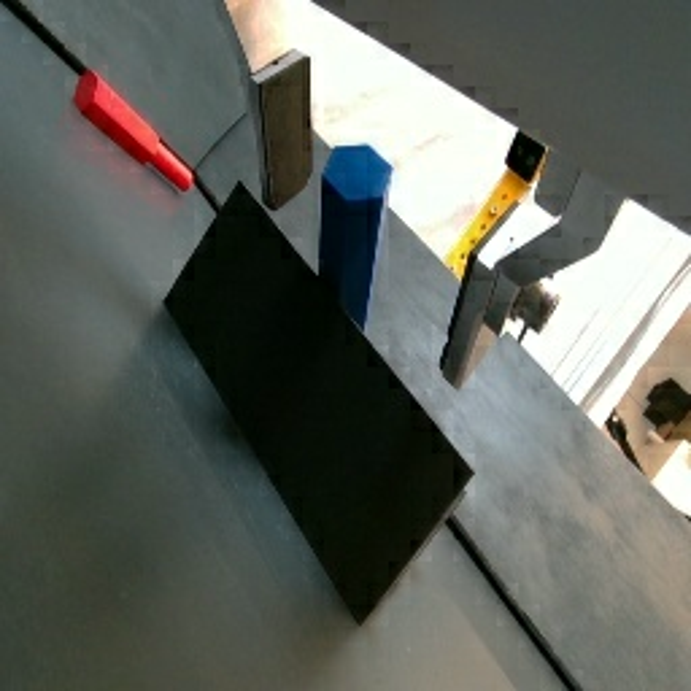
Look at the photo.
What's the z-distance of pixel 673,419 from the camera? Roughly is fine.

4.25 m.

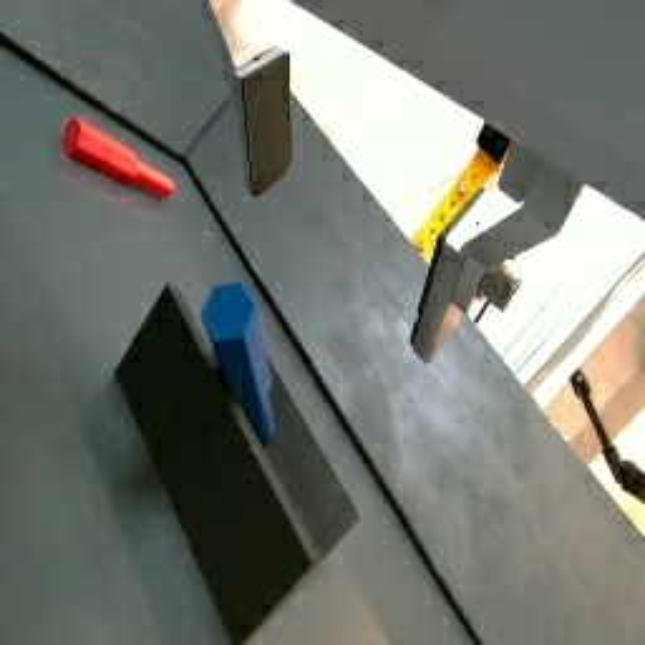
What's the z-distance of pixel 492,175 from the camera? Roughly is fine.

0.52 m.

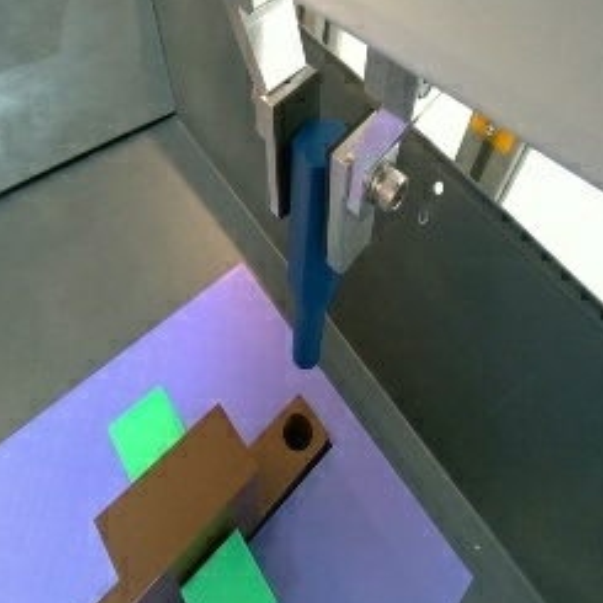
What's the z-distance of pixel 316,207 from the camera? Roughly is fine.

0.14 m.

